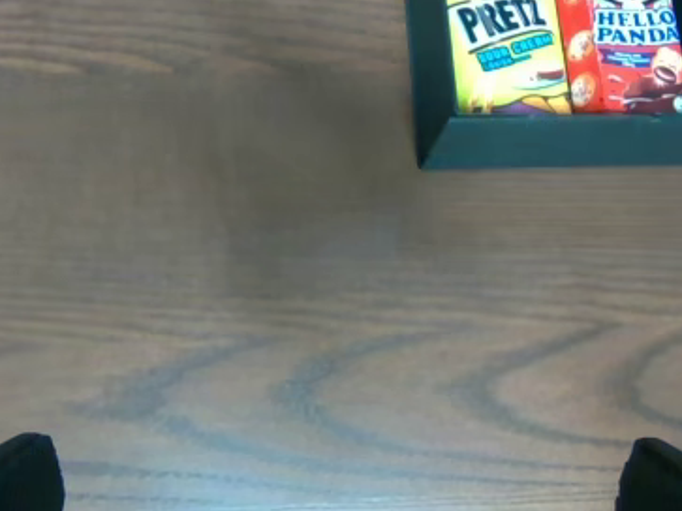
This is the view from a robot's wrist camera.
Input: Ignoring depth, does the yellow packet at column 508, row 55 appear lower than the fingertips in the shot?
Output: No.
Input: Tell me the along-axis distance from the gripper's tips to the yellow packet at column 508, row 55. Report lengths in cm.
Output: Around 33.4 centimeters forward.
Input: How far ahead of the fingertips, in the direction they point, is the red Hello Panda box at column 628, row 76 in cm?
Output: Estimated 32.0 centimeters.
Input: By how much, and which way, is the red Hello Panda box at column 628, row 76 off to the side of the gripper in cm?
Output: Should be 18.4 centimeters to the right.
